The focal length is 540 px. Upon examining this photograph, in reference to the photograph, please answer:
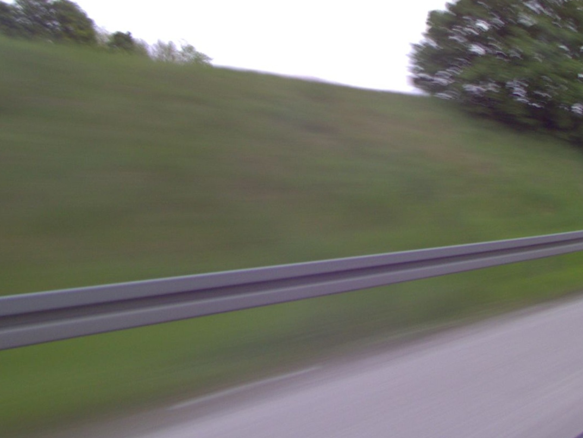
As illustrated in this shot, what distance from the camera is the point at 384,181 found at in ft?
40.3

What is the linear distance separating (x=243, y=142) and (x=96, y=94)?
309 centimetres

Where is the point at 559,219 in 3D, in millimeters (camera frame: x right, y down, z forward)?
(7151, 24, 14089)

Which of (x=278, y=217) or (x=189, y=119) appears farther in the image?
(x=189, y=119)

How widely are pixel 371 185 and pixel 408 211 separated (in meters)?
0.97

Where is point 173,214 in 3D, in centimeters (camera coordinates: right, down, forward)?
(-190, -7, 880)

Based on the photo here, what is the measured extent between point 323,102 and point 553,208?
302 inches

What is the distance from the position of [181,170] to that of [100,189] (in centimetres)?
157

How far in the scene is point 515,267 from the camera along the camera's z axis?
7.66 meters

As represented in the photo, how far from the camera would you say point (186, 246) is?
8213 millimetres

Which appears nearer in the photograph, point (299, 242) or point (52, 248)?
point (52, 248)

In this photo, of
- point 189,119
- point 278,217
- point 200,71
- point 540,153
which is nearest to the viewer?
point 278,217

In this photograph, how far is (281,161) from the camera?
11656mm

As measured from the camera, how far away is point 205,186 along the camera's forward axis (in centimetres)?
954

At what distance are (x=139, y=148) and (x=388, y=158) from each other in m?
6.98

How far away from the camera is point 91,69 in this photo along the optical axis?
1291cm

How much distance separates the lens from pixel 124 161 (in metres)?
9.08

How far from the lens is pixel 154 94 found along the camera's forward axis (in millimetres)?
12038

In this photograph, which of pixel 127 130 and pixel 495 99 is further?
pixel 495 99

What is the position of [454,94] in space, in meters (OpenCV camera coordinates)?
(7.68, -5.60, 24.73)

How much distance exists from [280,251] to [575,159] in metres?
18.7

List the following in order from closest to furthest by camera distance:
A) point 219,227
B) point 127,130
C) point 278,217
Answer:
point 219,227 → point 278,217 → point 127,130

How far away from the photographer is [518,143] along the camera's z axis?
21793 mm
